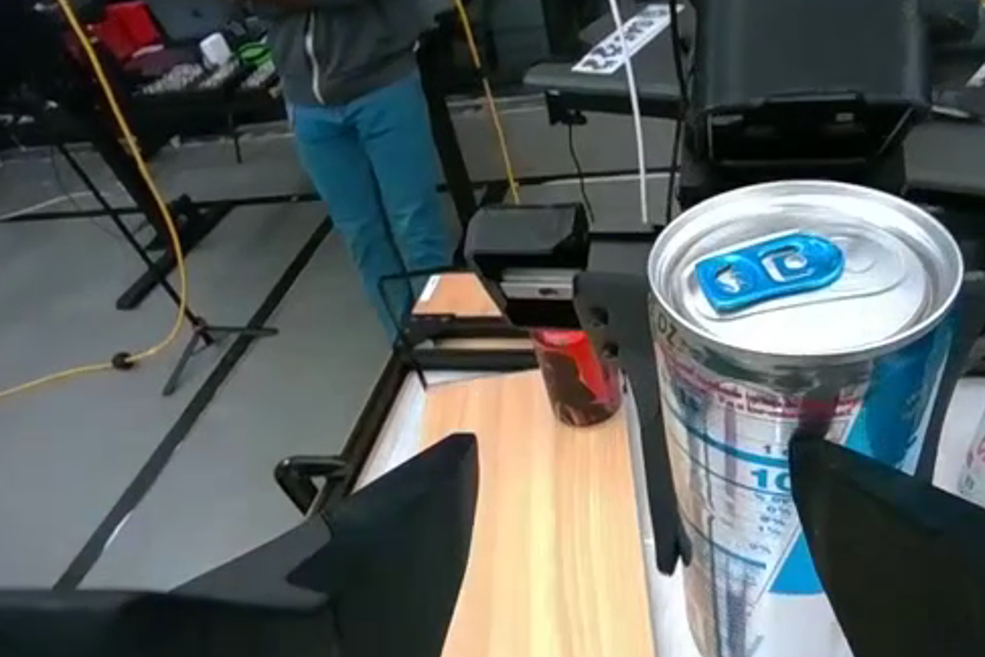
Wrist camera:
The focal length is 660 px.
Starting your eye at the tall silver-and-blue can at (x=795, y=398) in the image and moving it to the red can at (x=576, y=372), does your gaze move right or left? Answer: left
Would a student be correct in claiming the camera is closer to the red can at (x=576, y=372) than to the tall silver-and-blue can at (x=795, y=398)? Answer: no
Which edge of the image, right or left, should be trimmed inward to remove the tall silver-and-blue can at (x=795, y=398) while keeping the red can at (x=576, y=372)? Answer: right
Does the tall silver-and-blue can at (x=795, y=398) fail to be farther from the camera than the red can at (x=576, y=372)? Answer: yes
